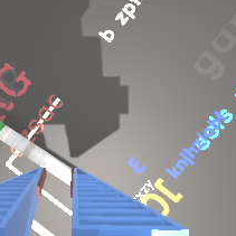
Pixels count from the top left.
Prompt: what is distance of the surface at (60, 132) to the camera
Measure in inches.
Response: 5.9 in

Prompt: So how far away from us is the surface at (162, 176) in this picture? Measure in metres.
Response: 0.165 m

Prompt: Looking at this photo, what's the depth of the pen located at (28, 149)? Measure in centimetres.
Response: 13.7 cm

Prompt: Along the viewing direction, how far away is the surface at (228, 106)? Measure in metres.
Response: 0.168 m

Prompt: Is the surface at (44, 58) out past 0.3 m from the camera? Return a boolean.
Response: False

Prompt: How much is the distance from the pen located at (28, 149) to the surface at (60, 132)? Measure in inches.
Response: 0.9 in

